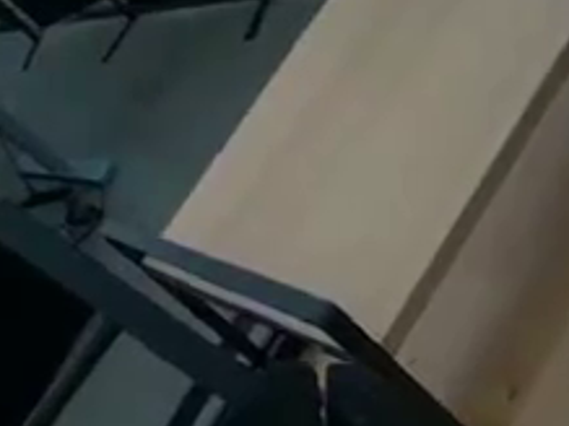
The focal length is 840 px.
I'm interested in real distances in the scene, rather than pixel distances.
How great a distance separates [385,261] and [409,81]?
0.383 feet

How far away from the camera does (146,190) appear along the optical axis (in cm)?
251.0

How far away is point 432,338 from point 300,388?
0.44m

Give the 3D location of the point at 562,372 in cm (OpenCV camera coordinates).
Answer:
(14.8, 8.6, 45.4)

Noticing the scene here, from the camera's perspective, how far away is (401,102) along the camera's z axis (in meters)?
0.44

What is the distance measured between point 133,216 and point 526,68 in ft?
7.04

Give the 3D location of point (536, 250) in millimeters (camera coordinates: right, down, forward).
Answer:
(151, 23, 516)

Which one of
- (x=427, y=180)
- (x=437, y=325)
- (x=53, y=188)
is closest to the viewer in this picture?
(x=427, y=180)

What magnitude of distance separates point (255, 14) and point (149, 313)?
2.55 m

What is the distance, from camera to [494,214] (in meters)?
0.56

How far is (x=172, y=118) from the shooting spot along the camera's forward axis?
2.72m

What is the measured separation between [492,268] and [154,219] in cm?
191.3

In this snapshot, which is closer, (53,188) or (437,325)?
(437,325)

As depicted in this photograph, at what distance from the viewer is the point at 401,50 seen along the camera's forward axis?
46.7 centimetres

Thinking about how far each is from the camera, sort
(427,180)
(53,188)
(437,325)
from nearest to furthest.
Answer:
(427,180)
(437,325)
(53,188)

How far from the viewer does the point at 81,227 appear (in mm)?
2621

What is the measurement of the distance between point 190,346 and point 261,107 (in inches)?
8.73

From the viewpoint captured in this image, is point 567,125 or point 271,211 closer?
point 271,211

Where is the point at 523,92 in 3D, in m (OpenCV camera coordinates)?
(0.106, -0.054, 0.385)

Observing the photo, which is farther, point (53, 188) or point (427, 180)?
point (53, 188)

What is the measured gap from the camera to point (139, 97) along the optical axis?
2.99m

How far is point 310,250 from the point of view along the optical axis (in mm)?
409

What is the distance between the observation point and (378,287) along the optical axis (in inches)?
14.41
